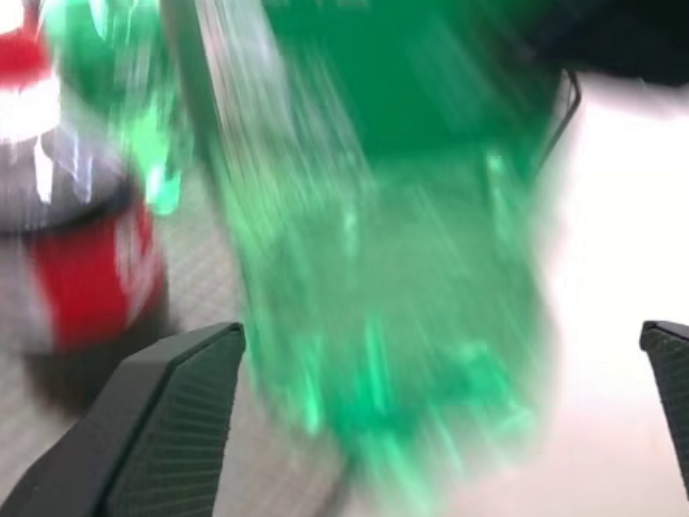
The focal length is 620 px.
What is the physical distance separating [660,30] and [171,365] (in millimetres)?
126

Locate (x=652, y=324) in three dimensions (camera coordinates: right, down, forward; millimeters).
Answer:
(52, 11, 100)

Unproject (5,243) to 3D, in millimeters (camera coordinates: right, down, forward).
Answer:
(-112, -5, 211)

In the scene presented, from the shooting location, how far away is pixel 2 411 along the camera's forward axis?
256 millimetres

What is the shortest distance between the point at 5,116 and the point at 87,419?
0.159m

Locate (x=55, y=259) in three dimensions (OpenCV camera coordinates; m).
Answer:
(-0.097, 0.000, 0.212)

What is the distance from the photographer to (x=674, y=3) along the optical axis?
13.2 cm

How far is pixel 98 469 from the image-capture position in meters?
0.062

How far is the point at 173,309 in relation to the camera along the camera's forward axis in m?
0.298

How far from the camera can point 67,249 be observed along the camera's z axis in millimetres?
211

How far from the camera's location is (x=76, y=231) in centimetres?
21.0

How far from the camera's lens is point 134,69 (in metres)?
0.345

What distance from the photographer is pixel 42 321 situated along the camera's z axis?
0.233 m

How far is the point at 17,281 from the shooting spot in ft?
0.725

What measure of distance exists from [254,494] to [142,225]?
4.17 inches

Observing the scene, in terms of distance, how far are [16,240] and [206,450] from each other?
0.154 m
